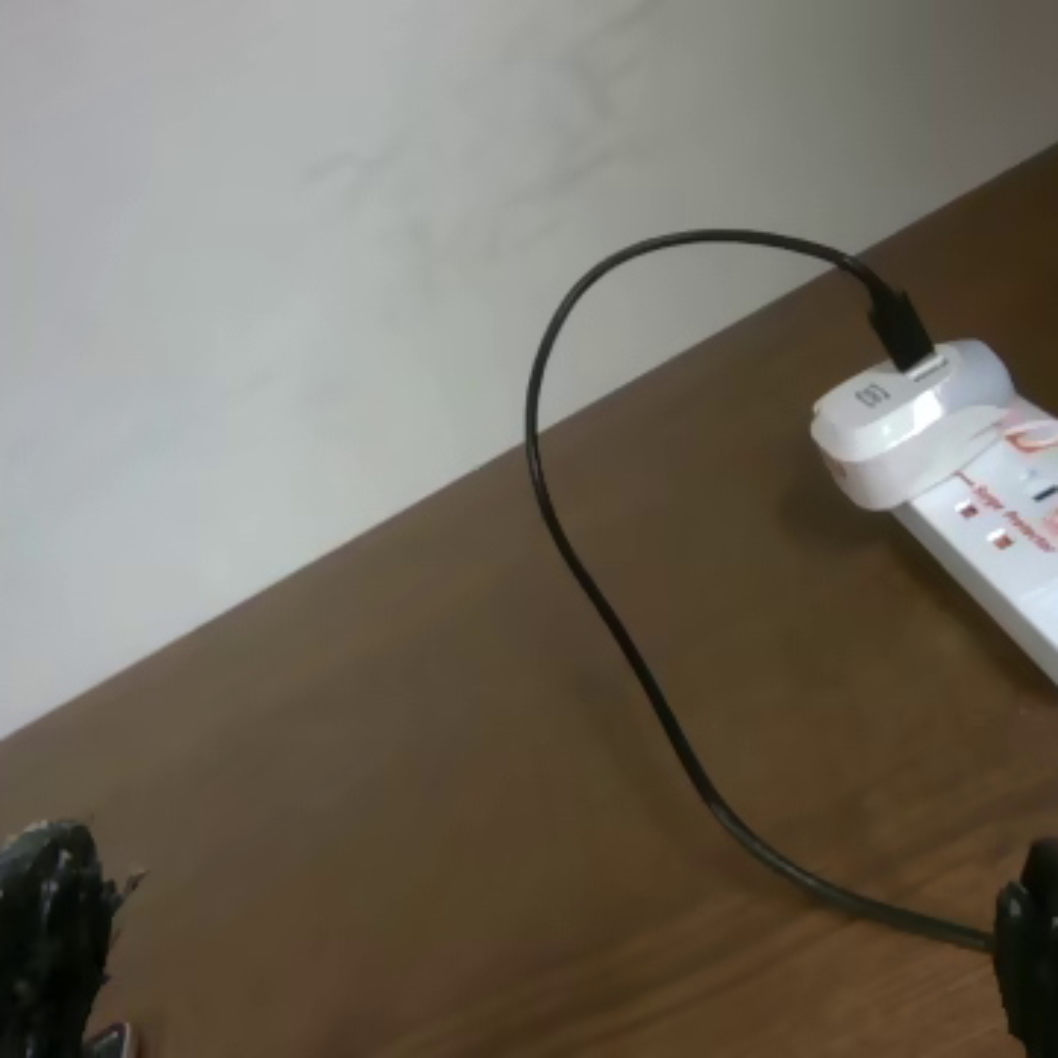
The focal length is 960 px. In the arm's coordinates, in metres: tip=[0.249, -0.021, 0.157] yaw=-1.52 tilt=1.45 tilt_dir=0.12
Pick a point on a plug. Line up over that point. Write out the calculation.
Plug: at (903, 427)
Spot straight below the gripper: below the image
Error right in the image ≈ 0.071 m
Error up in the image ≈ 0.255 m
Image right, in the arm's axes = (cos(yaw), sin(yaw)) = (cos(-1.52), sin(-1.52)) = (0.051, -0.999)
Image up, in the arm's axes = (-sin(yaw), cos(yaw)) = (0.999, 0.051)
Move = error right × image right + error up × image up = 0.071 × (0.051, -0.999) + 0.255 × (0.999, 0.051) = (0.258, -0.058) m
New position = tip + move = (0.249, -0.021) + (0.258, -0.058) = (0.507, -0.079) m
Distance to move = √(0.258² + (-0.058)²) = 0.264 m
Lined up before the move (within 0.02 m)? 0.264 ≥ 0.02, so no
